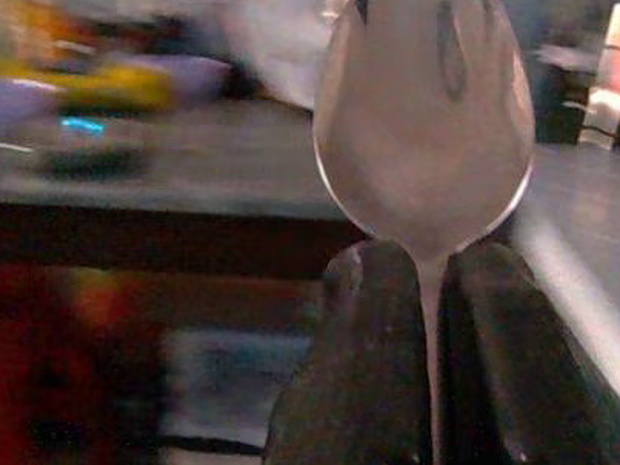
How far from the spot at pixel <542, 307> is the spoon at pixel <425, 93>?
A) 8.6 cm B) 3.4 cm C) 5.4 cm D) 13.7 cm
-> C
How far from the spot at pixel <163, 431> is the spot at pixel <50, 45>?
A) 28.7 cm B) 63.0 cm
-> B
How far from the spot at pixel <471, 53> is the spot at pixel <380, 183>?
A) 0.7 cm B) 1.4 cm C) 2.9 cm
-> C
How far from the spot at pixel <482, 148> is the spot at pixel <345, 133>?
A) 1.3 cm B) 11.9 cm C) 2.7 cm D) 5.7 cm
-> C
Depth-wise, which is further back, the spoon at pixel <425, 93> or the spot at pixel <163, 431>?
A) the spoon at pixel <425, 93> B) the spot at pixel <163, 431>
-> B
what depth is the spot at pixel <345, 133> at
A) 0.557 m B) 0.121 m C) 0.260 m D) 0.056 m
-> B
